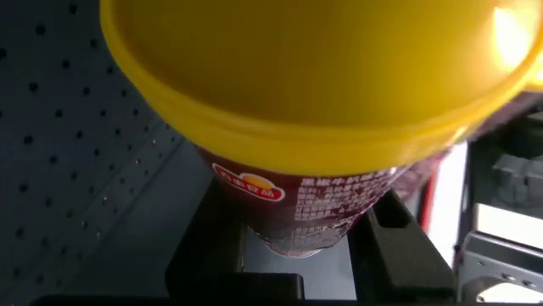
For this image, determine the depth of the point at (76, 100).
0.202 metres
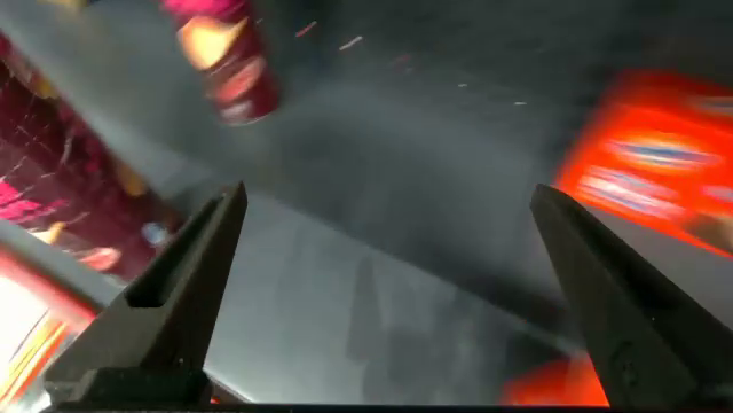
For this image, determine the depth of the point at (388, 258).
0.294 metres
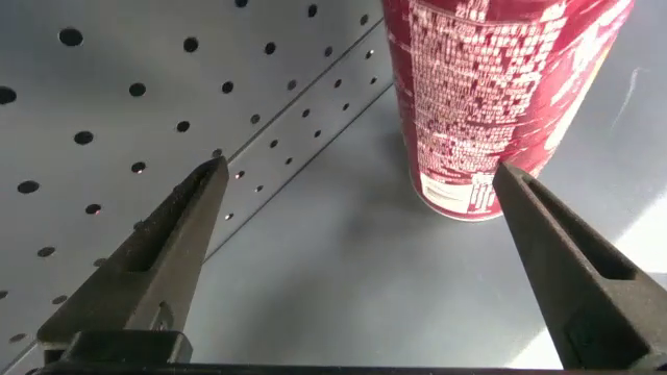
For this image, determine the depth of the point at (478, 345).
0.167 metres
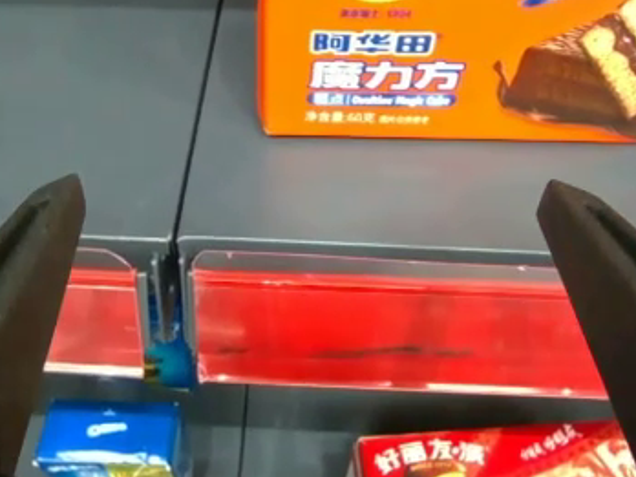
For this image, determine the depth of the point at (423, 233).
0.202 metres
